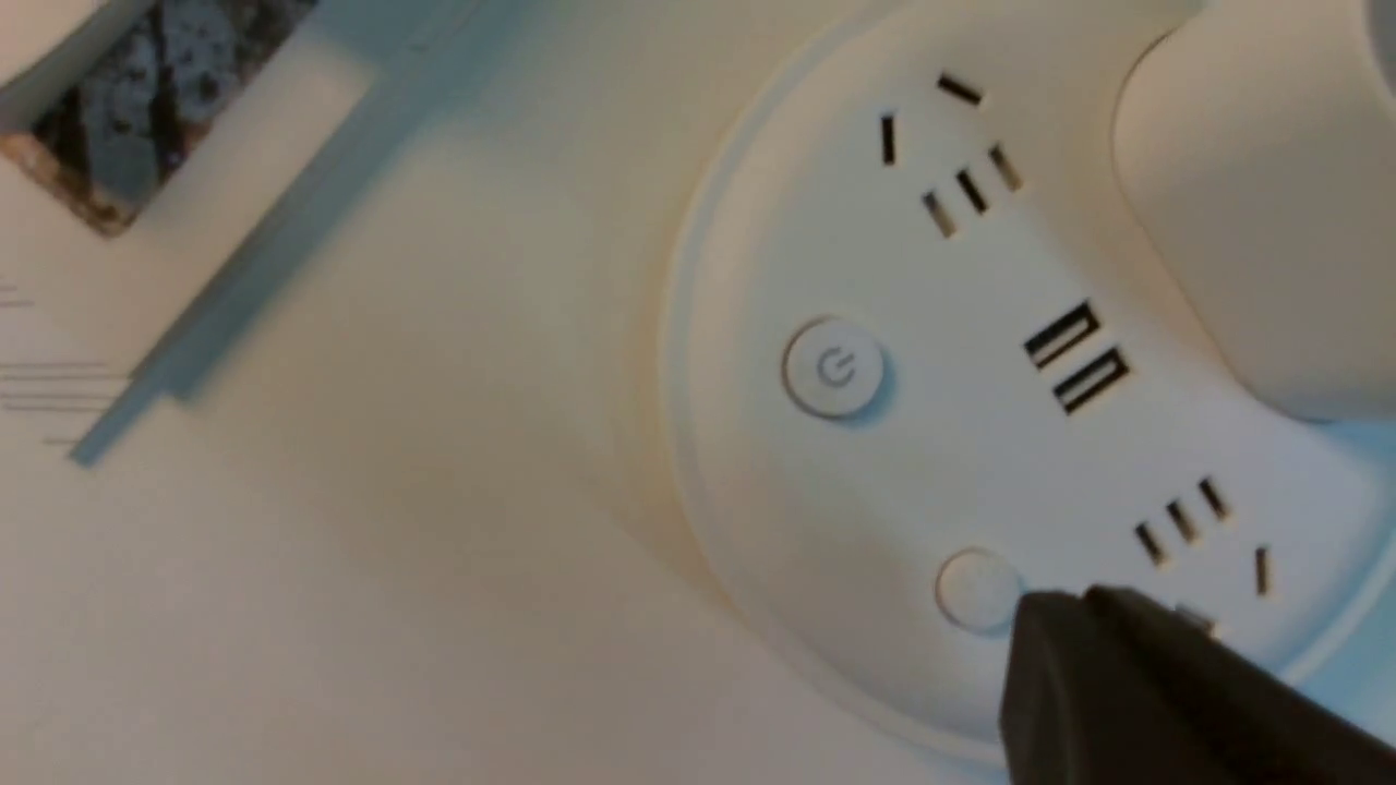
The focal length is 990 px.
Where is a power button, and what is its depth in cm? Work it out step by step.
Location: (835, 372)
Edges: (789, 347), (878, 391)
Span in the image = sqrt((878 - 789)**2 + (391 - 347)**2) = 99 px
Real span ~ 1.5 cm
Depth = focal length * real span / span in the image = 990 * 1.5 / 99 = 15.0 cm
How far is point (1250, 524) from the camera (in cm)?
15.8
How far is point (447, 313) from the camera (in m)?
0.180
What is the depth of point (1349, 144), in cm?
11.0
